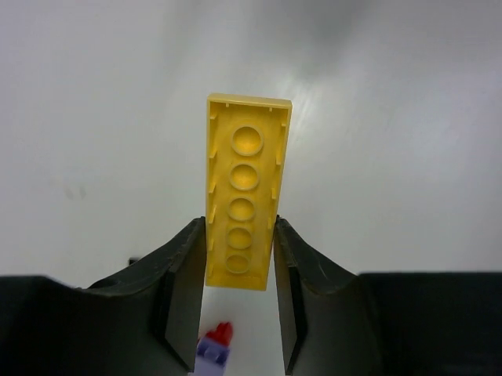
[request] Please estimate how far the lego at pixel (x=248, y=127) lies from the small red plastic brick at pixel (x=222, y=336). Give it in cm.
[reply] approximately 25.1 cm
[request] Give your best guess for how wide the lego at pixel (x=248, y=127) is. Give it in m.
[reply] approximately 0.030 m
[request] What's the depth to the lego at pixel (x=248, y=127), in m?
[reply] approximately 0.122 m
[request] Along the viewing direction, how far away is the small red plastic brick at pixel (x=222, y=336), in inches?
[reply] approximately 11.9 in
